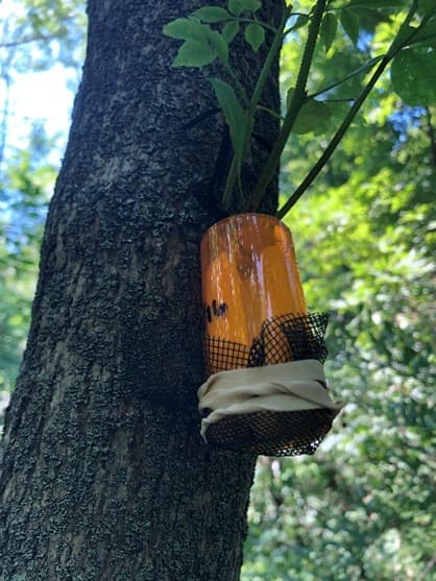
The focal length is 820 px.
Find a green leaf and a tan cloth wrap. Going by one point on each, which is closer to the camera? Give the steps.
Green leaf: at (232, 115), depth: about 32.8 cm
Tan cloth wrap: at (265, 390), depth: about 29.6 cm
Comparison: 29.6 < 32.8
Closer to the camera: tan cloth wrap
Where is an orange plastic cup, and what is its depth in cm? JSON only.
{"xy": [248, 277], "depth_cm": 32.6}
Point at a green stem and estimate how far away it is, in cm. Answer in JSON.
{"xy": [251, 111], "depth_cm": 33.9}
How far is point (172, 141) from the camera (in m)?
0.381
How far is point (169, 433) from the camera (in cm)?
33.1
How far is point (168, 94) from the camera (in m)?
0.394
